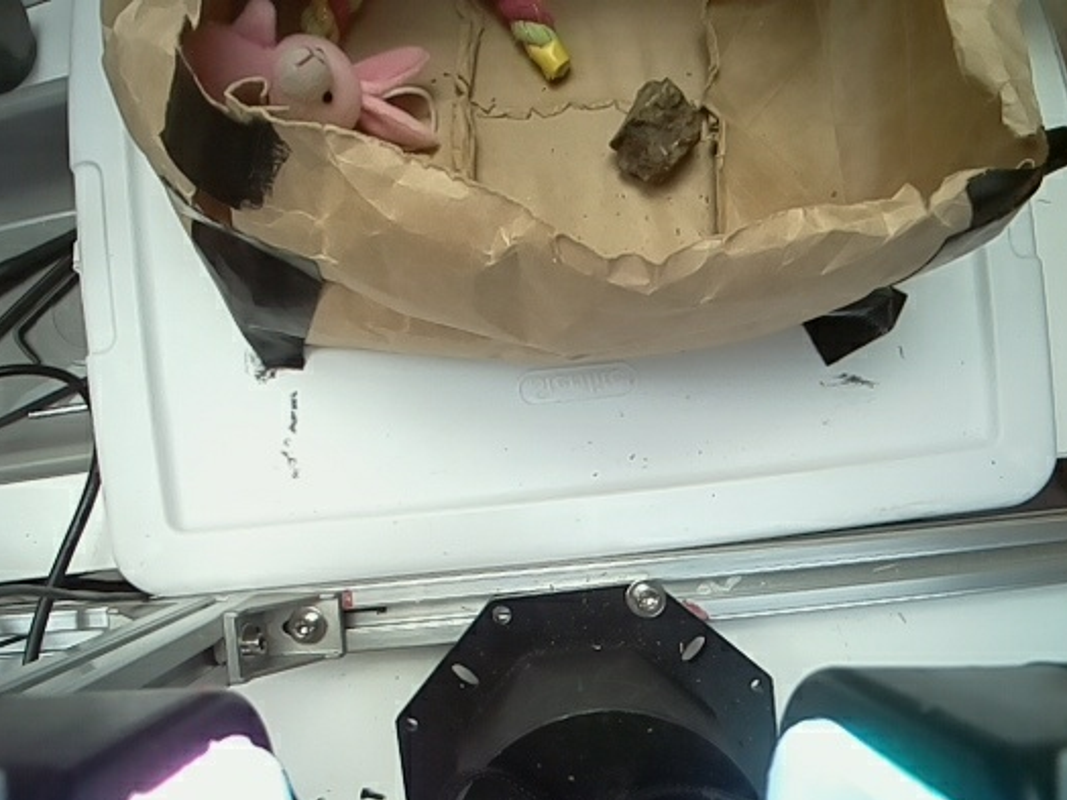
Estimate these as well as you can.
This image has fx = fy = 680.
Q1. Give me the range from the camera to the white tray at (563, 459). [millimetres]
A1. 279 mm

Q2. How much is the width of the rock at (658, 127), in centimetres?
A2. 2.9 cm

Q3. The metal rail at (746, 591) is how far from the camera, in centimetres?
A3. 27.3 cm

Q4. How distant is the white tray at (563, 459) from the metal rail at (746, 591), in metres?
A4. 0.092 m

